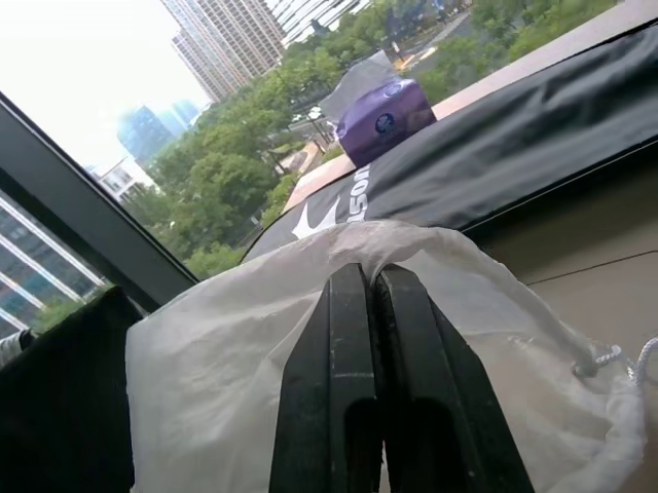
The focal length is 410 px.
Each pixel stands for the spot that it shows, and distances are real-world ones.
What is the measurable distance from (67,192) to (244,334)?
1.092m

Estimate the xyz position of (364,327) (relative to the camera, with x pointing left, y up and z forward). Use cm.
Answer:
(-0.6, -1.4, 7.1)

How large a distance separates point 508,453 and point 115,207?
1.164 m

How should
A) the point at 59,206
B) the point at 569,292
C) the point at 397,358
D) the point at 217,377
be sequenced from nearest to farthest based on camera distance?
1. the point at 397,358
2. the point at 217,377
3. the point at 569,292
4. the point at 59,206

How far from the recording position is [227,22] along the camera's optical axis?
38.90 inches

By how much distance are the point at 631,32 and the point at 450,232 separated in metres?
0.308

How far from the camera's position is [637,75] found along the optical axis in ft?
0.863

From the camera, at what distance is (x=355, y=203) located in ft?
1.225

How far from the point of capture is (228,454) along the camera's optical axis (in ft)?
0.347

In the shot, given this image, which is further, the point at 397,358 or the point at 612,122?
the point at 612,122

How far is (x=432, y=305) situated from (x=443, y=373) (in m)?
0.016

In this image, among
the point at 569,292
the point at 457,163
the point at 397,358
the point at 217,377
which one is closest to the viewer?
the point at 397,358

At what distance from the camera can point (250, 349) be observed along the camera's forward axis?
0.122 meters

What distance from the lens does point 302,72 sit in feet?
3.456

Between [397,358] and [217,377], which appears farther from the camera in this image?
[217,377]

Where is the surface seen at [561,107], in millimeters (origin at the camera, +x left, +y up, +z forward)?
(-165, 100, 284)

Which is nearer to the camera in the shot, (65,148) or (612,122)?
(612,122)

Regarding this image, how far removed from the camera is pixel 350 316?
73mm

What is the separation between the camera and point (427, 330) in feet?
0.232

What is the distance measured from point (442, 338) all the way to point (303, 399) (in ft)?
0.085

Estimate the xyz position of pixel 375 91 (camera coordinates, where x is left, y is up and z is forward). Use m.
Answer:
(-0.058, 0.192, 0.494)

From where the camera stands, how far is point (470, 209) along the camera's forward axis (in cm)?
26.3
